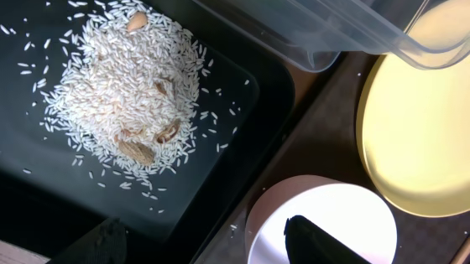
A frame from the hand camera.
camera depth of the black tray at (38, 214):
7.9 inches
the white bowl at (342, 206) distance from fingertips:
7.0 inches
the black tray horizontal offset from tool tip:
Left 4.8 inches
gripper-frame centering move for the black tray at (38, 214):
Left 4.8 inches, down 2.7 inches
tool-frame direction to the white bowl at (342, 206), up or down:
Down
